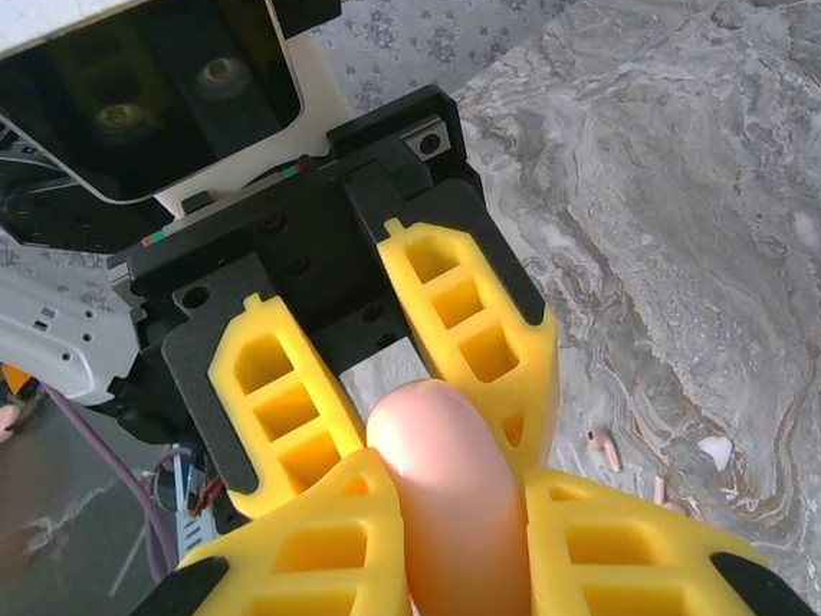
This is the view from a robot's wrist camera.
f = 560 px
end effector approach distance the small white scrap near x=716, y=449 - 8.0in
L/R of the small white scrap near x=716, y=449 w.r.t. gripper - right
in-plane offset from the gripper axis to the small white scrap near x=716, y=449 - right 6.3in, down 7.1in
